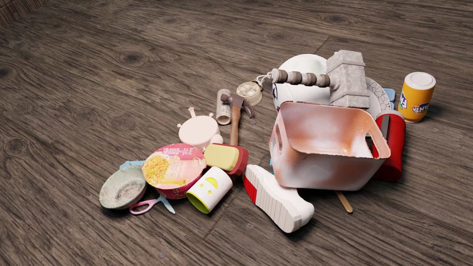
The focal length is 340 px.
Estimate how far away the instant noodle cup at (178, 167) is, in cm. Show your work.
Opposite edges: (194, 146), (159, 193)
Physical size: about 17.2 cm
Size in the image = sqrt((194 - 159)^2 + (193 - 146)^2) = 59 px
Distance from the camera = focal length * physical size / size in the image = 340 * 17.2 / 59 = 99.1 cm
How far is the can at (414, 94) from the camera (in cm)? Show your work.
Opposite edges: (422, 72), (407, 122)
Physical size: about 15.3 cm
Size in the image = sqrt((422 - 407)^2 + (122 - 72)^2) = 52 px
Distance from the camera = focal length * physical size / size in the image = 340 * 15.3 / 52 = 100.0 cm
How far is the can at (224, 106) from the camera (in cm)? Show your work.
Opposite edges: (223, 88), (223, 125)
Physical size: about 12.8 cm
Size in the image = 125 - 88 = 37 px
Distance from the camera = focal length * physical size / size in the image = 340 * 12.8 / 37 = 117.6 cm
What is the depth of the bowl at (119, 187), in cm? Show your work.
Opposite edges: (101, 187), (146, 187)
Physical size: about 13.4 cm
Size in the image = 146 - 101 = 45 px
Distance from the camera = focal length * physical size / size in the image = 340 * 13.4 / 45 = 101.2 cm
